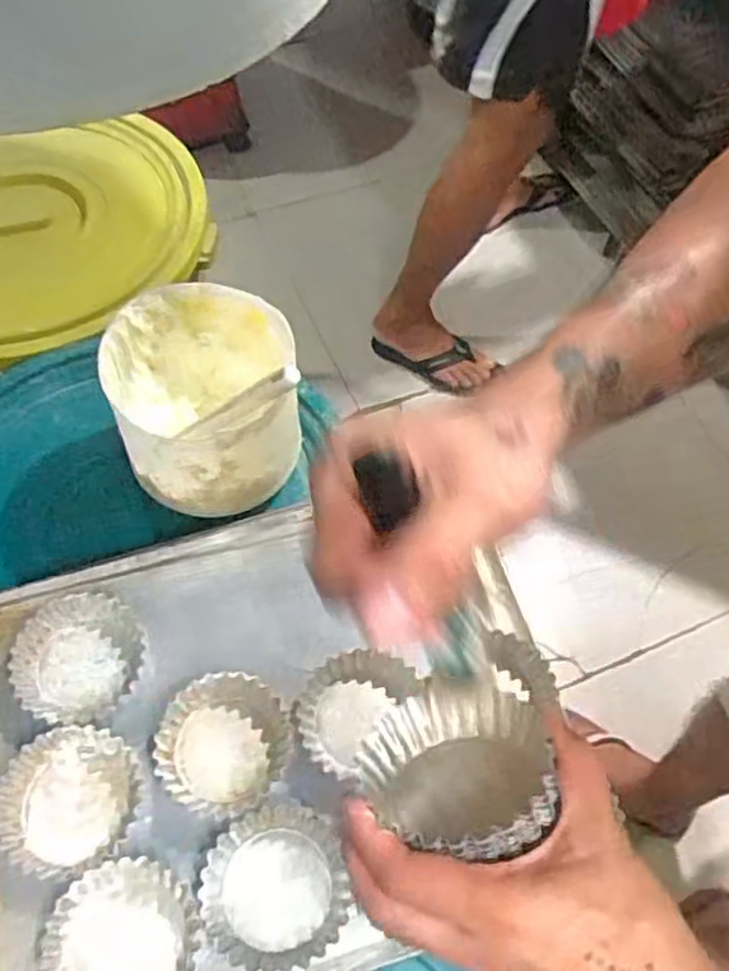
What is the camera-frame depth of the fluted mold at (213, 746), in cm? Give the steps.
Opposite edges: (219, 672), (219, 821)
Real size across the view: about 11.2 cm
Apparent size = 821 - 672 = 149 px
Focal length: about 730 px
Depth = focal length * real size / apparent size = 730 * 11.2 / 149 = 54.9 cm
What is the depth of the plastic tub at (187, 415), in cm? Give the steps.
Opposite edges: (198, 282), (198, 517)
Real size across the view: about 20.9 cm
Apparent size = 517 - 282 = 235 px
Depth = focal length * real size / apparent size = 730 * 20.9 / 235 = 64.9 cm
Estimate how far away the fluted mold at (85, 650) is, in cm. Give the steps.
Opposite edges: (7, 659), (143, 658)
Real size across the view: about 10.7 cm
Apparent size = sqrt((143 - 7)^2 + (659 - 658)^2) = 136 px
Depth = focal length * real size / apparent size = 730 * 10.7 / 136 = 57.4 cm
